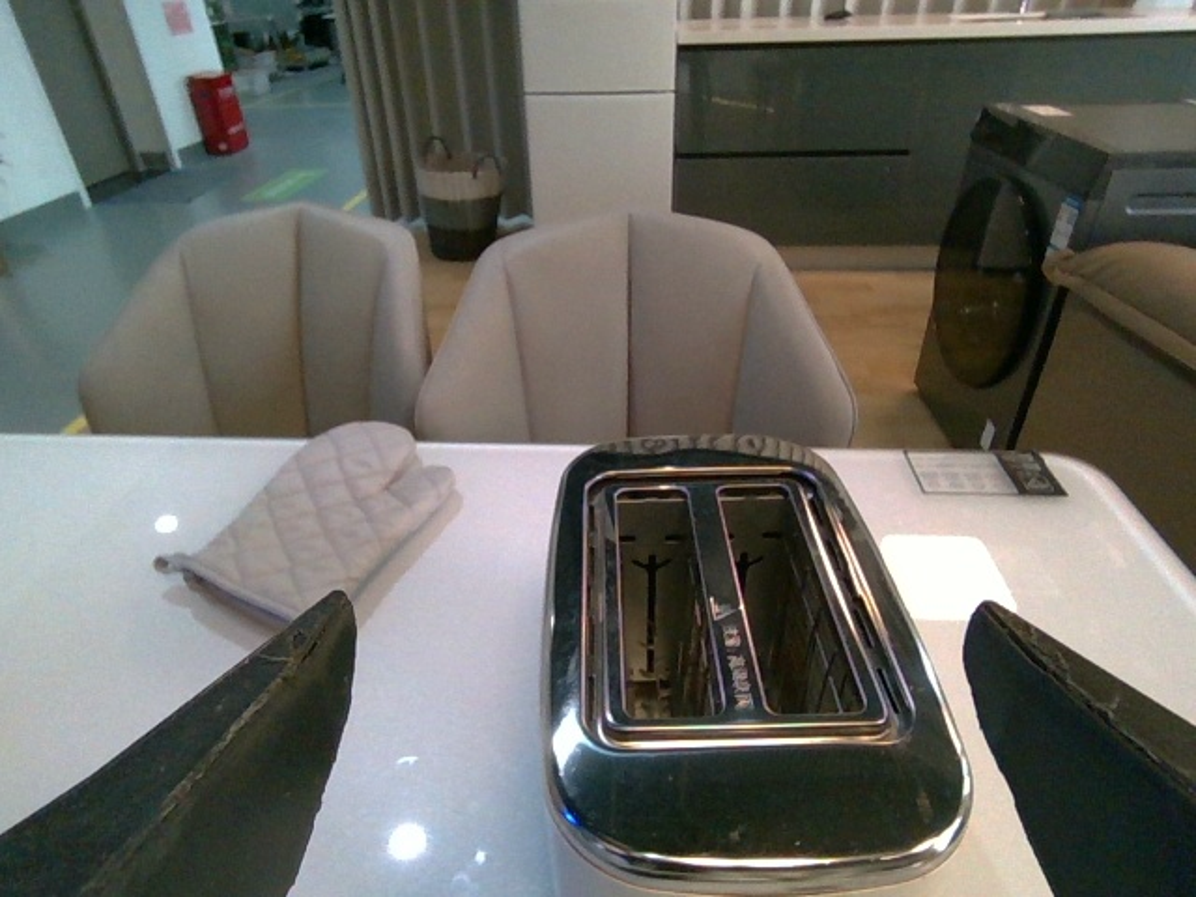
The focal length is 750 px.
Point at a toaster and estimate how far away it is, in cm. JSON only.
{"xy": [754, 739], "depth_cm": 25.6}
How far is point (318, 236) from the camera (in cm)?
93.4
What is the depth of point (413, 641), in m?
0.55
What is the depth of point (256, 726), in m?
0.07
